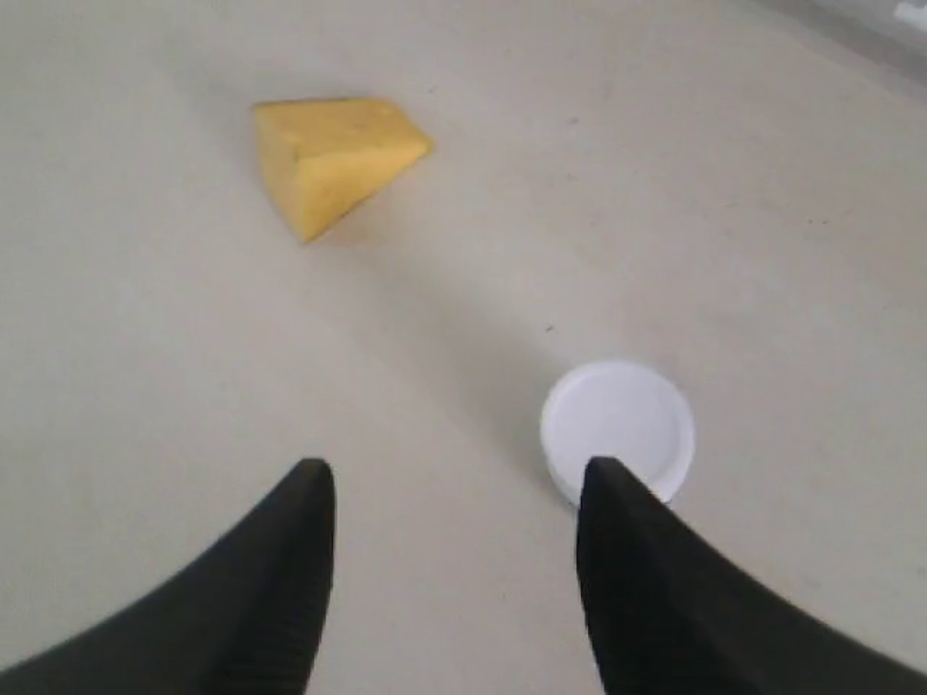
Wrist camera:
<question>Is the width of the wedge above 1 in?</question>
<answer>yes</answer>
<question>Depth-wise, which is further back, the bottle or the wedge?</question>
<answer>the wedge</answer>
